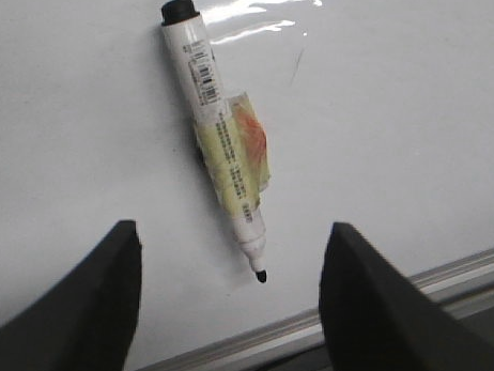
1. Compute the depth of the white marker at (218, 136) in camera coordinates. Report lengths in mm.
209 millimetres
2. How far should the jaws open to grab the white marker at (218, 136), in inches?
0.7 inches
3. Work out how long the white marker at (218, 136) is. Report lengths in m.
0.119 metres
